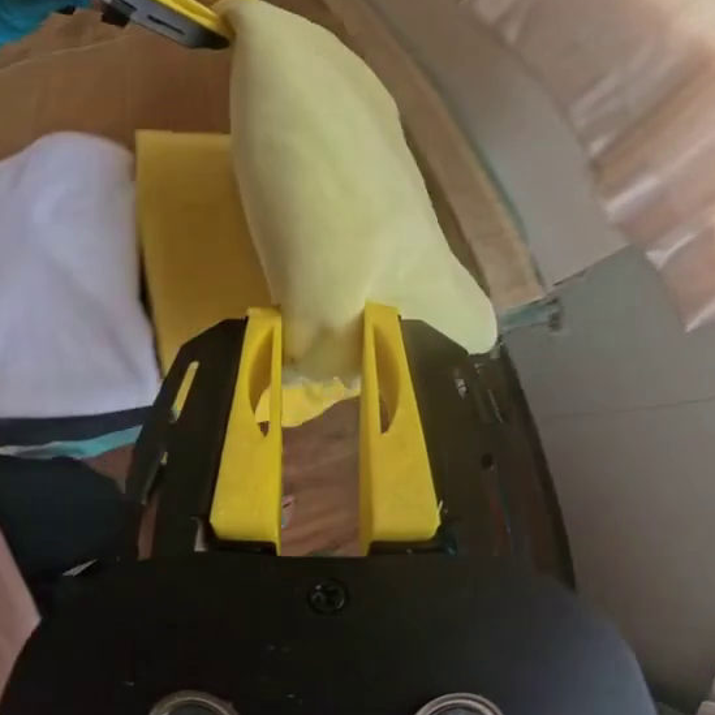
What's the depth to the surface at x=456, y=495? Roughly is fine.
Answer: Estimated at 7 centimeters.
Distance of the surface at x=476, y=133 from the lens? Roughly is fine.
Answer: 80 centimeters, roughly.
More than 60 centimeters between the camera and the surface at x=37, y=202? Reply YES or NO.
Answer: NO
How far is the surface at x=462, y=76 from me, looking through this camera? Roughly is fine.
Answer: 74 centimeters or so.
